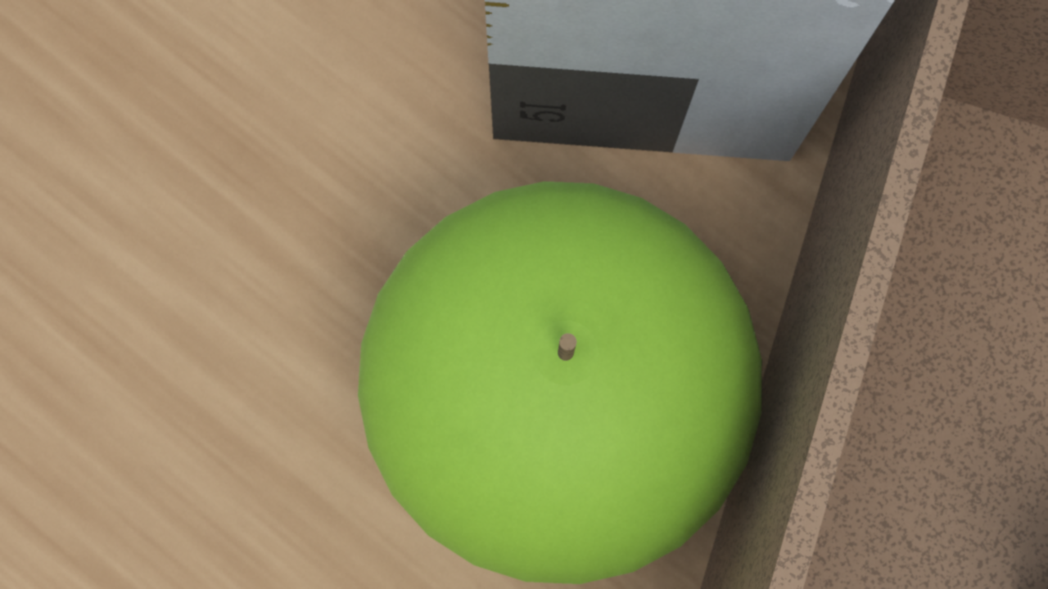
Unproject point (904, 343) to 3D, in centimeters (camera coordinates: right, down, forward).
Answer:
(7.4, 1.0, 27.7)

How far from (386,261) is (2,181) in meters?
0.080

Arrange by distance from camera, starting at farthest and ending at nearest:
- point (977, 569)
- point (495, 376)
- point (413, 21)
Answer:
point (413, 21) > point (977, 569) > point (495, 376)

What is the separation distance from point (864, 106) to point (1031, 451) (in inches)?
2.96

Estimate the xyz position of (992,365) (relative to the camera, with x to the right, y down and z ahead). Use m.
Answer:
(0.091, 0.014, 0.276)

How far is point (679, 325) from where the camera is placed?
0.721ft

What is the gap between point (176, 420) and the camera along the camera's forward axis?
27.7 cm

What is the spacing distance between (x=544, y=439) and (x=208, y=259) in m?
0.100

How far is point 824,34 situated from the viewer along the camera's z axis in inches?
8.70

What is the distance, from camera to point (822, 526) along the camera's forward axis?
0.886ft

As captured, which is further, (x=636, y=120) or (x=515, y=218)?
(x=636, y=120)

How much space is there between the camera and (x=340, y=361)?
0.279m

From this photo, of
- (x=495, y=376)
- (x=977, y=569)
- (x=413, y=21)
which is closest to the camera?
(x=495, y=376)

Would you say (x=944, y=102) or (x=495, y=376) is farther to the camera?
(x=944, y=102)

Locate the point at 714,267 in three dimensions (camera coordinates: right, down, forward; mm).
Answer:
(31, -4, 233)

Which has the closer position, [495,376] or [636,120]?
[495,376]

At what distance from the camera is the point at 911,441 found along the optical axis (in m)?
0.273

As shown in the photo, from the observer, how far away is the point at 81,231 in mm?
284

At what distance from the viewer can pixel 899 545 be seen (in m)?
0.269

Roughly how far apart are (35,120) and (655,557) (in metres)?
0.154

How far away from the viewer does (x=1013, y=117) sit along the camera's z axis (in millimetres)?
286

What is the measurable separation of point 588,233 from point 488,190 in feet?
0.216

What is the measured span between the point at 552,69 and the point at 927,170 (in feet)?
0.284
